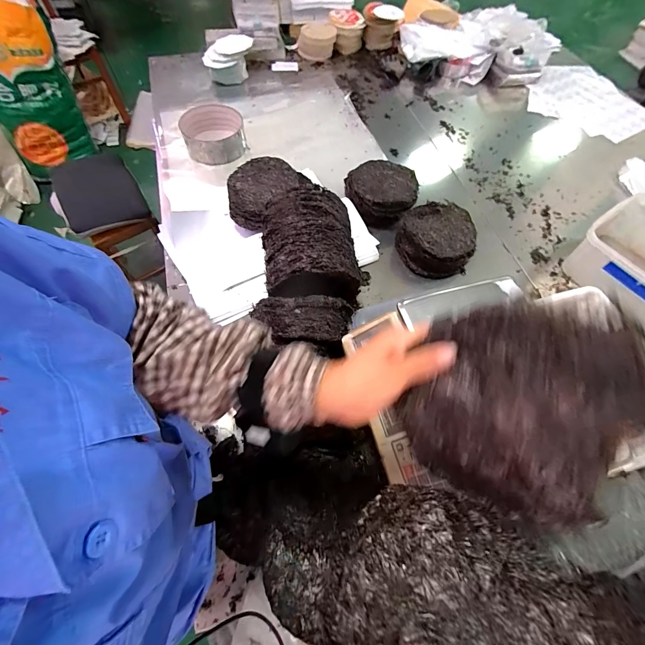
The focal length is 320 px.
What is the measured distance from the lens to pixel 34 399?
0.562 feet

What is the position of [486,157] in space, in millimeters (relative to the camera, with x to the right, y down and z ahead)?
(580, -583, 1122)

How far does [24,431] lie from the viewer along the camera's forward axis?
6.43 inches

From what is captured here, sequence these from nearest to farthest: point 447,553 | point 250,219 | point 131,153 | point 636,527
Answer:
point 447,553, point 636,527, point 250,219, point 131,153

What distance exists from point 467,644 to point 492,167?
49.79 inches

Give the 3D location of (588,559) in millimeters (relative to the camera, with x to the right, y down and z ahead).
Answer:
(391, 348, 467)

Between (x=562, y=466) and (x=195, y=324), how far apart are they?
1.131ft

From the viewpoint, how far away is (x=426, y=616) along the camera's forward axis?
0.251 m

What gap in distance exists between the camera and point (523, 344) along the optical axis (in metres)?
0.251

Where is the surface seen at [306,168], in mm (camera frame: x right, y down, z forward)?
(-52, -506, 1044)

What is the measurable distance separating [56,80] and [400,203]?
1.849 metres

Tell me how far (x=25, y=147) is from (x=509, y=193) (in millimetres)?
2281

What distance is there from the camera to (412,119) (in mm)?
1230

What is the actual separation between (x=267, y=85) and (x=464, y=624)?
1.620 m

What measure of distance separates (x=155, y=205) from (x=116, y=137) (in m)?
0.468

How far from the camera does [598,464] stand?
0.244 m

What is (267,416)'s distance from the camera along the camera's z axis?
28.5 cm

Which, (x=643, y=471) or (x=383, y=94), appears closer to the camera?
(x=643, y=471)

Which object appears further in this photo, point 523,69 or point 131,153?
point 131,153

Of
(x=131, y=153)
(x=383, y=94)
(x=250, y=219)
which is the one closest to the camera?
(x=250, y=219)

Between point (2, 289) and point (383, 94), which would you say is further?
point (383, 94)

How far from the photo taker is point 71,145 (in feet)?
5.641

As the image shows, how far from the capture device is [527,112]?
1266 mm
